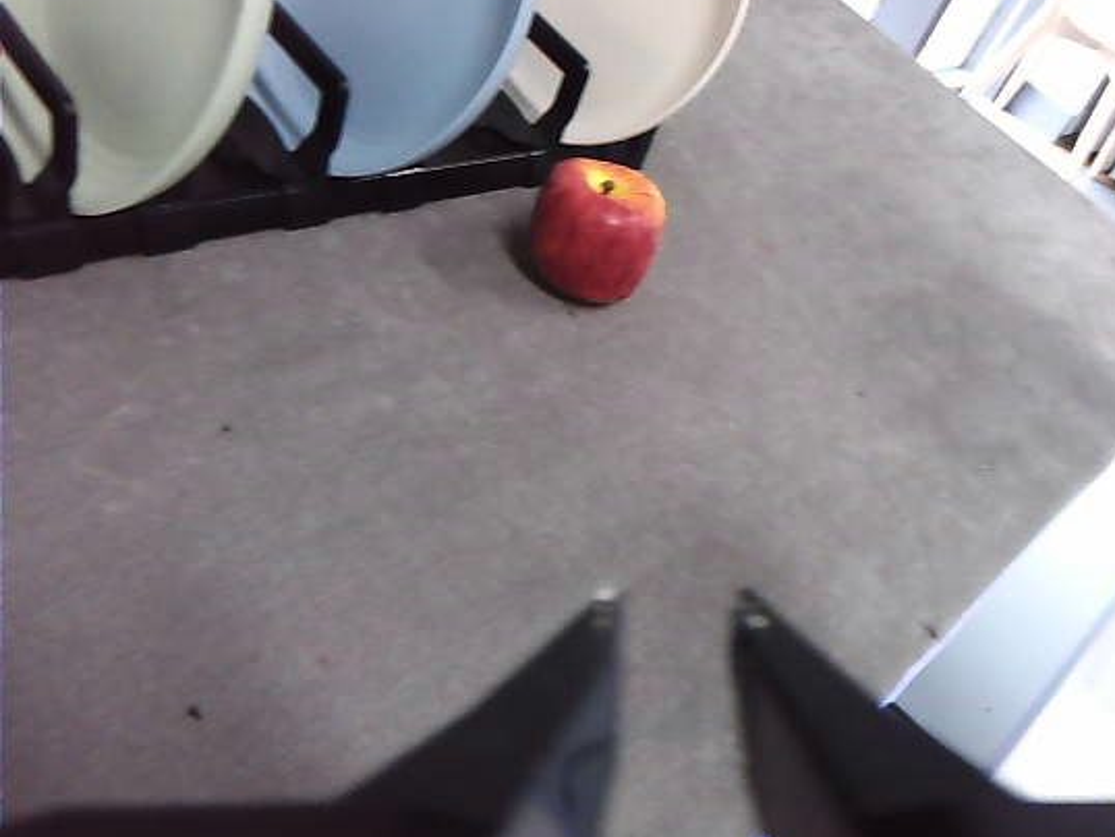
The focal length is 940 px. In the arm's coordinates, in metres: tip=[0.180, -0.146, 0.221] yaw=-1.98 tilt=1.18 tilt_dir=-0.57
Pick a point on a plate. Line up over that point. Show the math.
Plate: at (150, 21)
Where the gripper would land: below the picture
Error right in the picture ≈ -0.194 m
Error up in the picture ≈ 0.339 m
Picture right, in the arm's axes = (cos(yaw), sin(yaw)) = (cos(-1.98), sin(-1.98)) = (-0.398, -0.917)
Picture up, in the arm's axes = (-sin(yaw), cos(yaw)) = (0.917, -0.398)
Move = error right × picture right + error up × picture up = -0.194 × (-0.398, -0.917) + 0.339 × (0.917, -0.398) = (0.388, 0.043) m
Target = tip + move = (0.180, -0.146) + (0.388, 0.043) = (0.568, -0.103) m
Distance to move = √(0.388² + 0.043²) = 0.390 m
Lined up before the move (within 0.02 m)? 0.390 ≥ 0.02, so no
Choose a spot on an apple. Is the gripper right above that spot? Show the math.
Apple: at (602, 212)
Where the gripper would land: below the picture
Error right in the picture ≈ 0.018 m
Error up in the picture ≈ 0.347 m
Picture right, in the arm's axes = (cos(yaw), sin(yaw)) = (cos(-1.98), sin(-1.98)) = (-0.398, -0.917)
Picture up, in the arm's axes = (-sin(yaw), cos(yaw)) = (0.917, -0.398)
Move = error right × picture right + error up × picture up = 0.018 × (-0.398, -0.917) + 0.347 × (0.917, -0.398) = (0.311, -0.155) m
Target = tip + move = (0.180, -0.146) + (0.311, -0.155) = (0.491, -0.301) m
Distance to move = √(0.311² + (-0.155)²) = 0.347 m
Lined up (within 0.02 m)? 0.347 ≥ 0.02, so no
